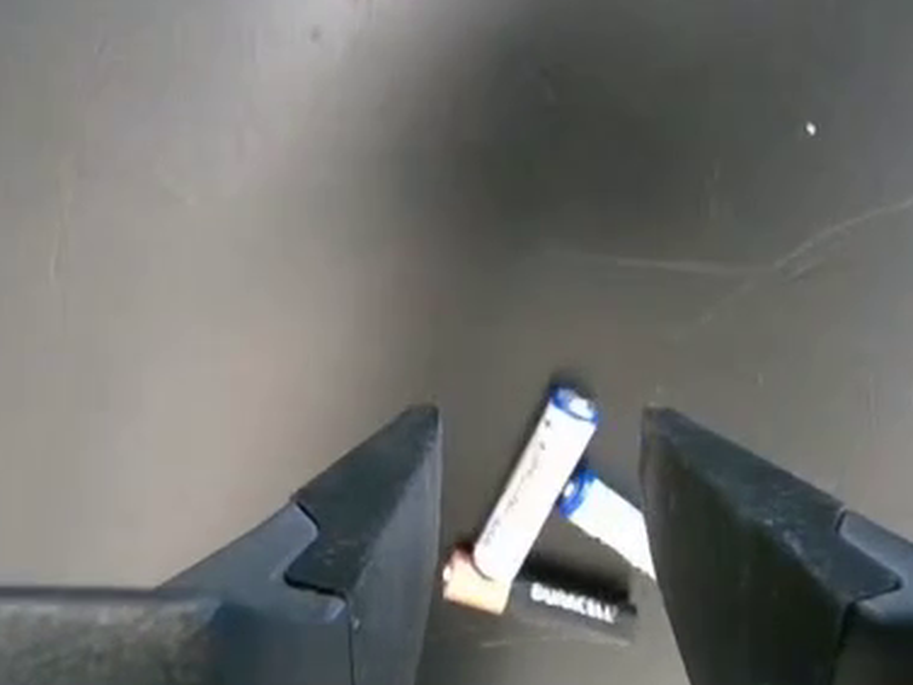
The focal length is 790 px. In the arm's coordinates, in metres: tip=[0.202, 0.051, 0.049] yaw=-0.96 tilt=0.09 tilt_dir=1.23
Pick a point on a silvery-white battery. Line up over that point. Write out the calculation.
Silvery-white battery: pixel (541, 473)
Where the gripper would land: (534, 348)
Gap right in the image ≈ 0.001 m
Gap up in the image ≈ -0.024 m
Image right, in the arm's axes = (cos(yaw), sin(yaw)) = (cos(-0.96), sin(-0.96)) = (0.574, -0.819)
Image up, in the arm's axes = (-sin(yaw), cos(yaw)) = (0.819, 0.574)
Move = gap right × image right + gap up × image up = 0.001 × (0.574, -0.819) + (-0.024) × (0.819, 0.574) = (-0.019, -0.015) m
New position = tip + move = (0.202, 0.051) + (-0.019, -0.015) = (0.183, 0.036) m
Distance to move = √((-0.019)² + (-0.015)²) = 0.024 m
Lined up to begin with (within 0.02 m)? 0.024 ≥ 0.02, so no
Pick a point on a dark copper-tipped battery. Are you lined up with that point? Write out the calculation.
Dark copper-tipped battery: pixel (553, 594)
Where the gripper would land: (534, 348)
Gap right in the image ≈ 0.004 m
Gap up in the image ≈ -0.054 m
Image right, in the arm's axes = (cos(yaw), sin(yaw)) = (cos(-0.96), sin(-0.96)) = (0.574, -0.819)
Image up, in the arm's axes = (-sin(yaw), cos(yaw)) = (0.819, 0.574)
Move = gap right × image right + gap up × image up = 0.004 × (0.574, -0.819) + (-0.054) × (0.819, 0.574) = (-0.042, -0.034) m
New position = tip + move = (0.202, 0.051) + (-0.042, -0.034) = (0.160, 0.017) m
Distance to move = √((-0.042)² + (-0.034)²) = 0.054 m
Lined up (within 0.02 m)? 0.054 ≥ 0.02, so no
